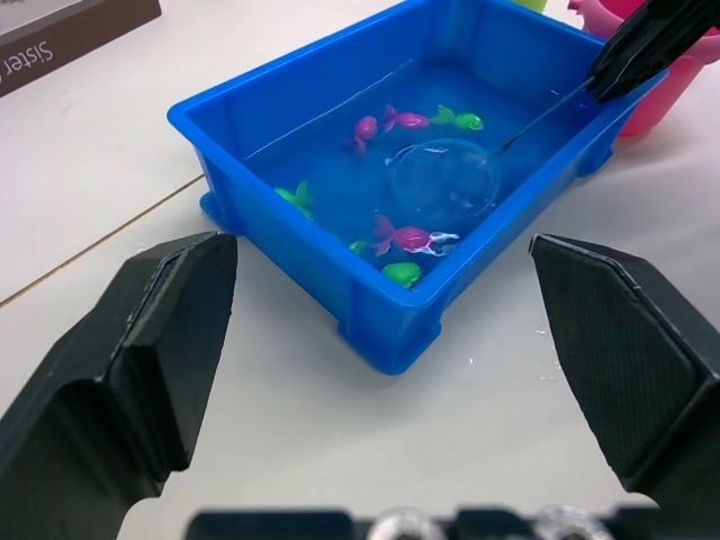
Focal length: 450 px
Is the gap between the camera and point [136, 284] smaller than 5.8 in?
yes
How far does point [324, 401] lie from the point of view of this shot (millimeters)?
approximately 240 mm
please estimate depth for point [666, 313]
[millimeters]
approximately 63 mm
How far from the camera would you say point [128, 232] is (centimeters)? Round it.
approximately 31 cm
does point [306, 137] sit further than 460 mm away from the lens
no
